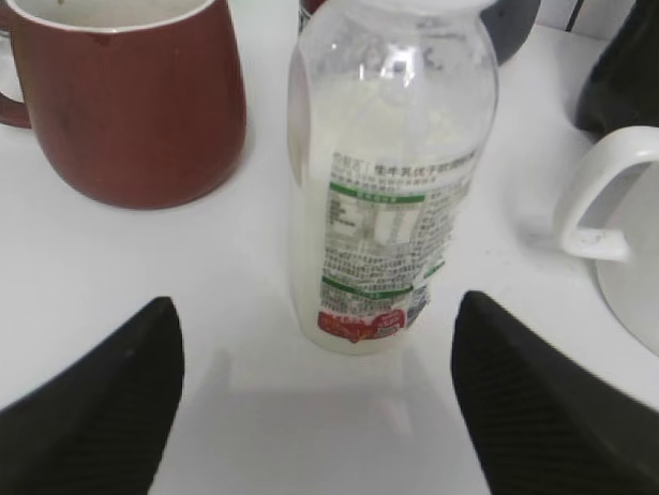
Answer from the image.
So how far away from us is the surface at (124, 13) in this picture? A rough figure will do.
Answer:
Approximately 23 cm
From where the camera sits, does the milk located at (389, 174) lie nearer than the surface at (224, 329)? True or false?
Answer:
True
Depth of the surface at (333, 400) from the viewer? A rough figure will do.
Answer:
Approximately 18 cm
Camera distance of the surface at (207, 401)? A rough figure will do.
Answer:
Approximately 18 cm
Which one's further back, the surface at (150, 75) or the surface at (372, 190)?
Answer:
The surface at (150, 75)
